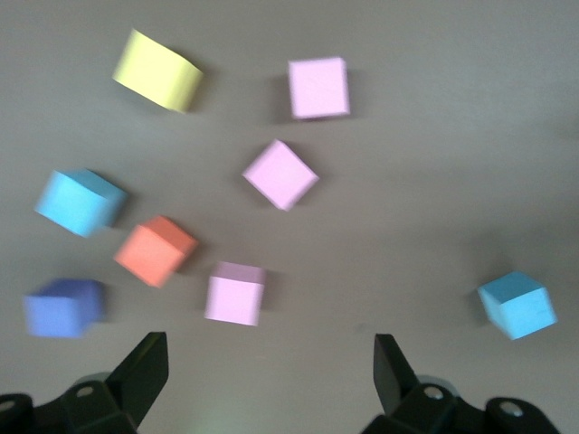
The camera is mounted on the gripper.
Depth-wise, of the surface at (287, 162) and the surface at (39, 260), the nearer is the surface at (287, 162).
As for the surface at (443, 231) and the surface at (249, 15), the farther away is the surface at (443, 231).
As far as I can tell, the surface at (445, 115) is 0.47 m from the camera.
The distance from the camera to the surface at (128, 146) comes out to 0.47 m.
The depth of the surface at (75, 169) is 0.48 m.
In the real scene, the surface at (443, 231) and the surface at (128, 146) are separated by 0.46 m, point to point.
